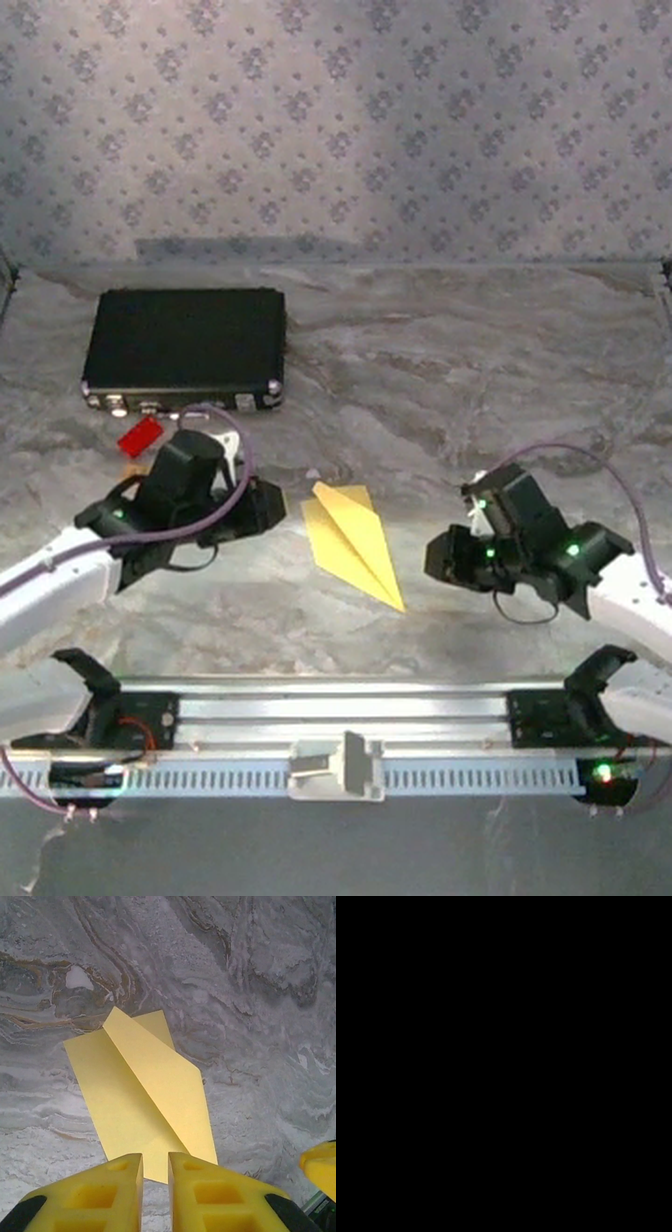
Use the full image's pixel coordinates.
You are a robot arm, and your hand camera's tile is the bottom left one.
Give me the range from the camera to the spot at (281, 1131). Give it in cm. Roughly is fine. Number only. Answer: 37
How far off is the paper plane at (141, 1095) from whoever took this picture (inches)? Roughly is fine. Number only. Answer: 9
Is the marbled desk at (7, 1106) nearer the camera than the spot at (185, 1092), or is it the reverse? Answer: marbled desk at (7, 1106)
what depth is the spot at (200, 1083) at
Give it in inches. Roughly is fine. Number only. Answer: 10
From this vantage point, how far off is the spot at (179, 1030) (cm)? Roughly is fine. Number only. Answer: 26
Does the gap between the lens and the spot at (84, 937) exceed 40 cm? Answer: No.
